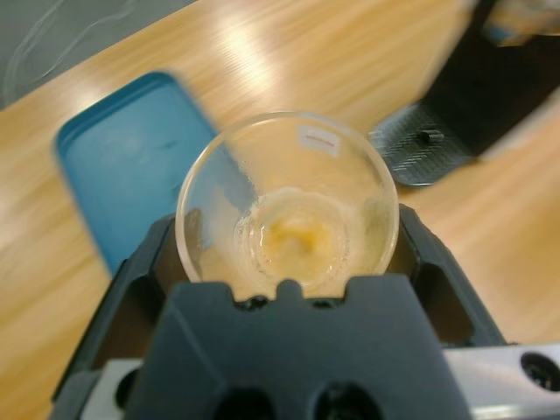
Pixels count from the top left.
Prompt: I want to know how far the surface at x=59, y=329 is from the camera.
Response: 25.5 cm

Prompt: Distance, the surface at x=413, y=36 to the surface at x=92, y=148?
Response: 41.9 cm

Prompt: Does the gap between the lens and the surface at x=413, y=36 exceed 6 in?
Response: Yes

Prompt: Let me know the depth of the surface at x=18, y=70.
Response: 132.7 cm

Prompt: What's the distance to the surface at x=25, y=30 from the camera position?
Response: 141.3 cm

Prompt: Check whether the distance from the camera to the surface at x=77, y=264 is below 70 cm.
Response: Yes

